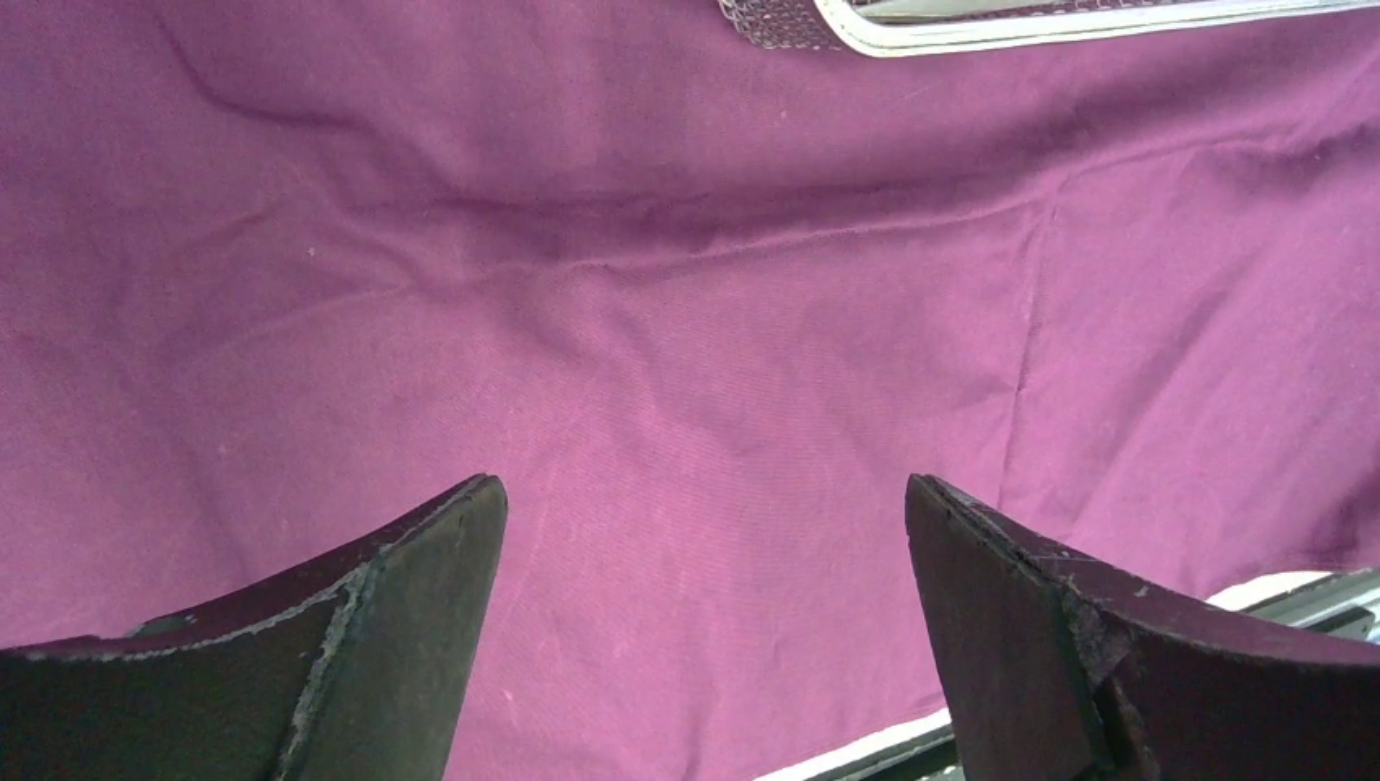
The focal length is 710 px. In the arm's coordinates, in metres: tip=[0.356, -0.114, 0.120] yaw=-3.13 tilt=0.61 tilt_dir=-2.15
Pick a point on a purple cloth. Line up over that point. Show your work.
Purple cloth: pixel (625, 261)
Spot straight below the gripper: (592, 347)
Error right in the image ≈ 0.012 m
Error up in the image ≈ 0.029 m
Image right, in the arm's axes = (cos(yaw), sin(yaw)) = (cos(-3.13), sin(-3.13)) = (-1.000, -0.012)
Image up, in the arm's axes = (-sin(yaw), cos(yaw)) = (0.012, -1.000)
Move = error right × image right + error up × image up = 0.012 × (-1.000, -0.012) + 0.029 × (0.012, -1.000) = (-0.012, -0.029) m
New position = tip + move = (0.356, -0.114) + (-0.012, -0.029) = (0.344, -0.143) m
Length of the move = √((-0.012)² + (-0.029)²) = 0.031 m
Already lined up (within 0.02 m)? 0.031 ≥ 0.02, so no
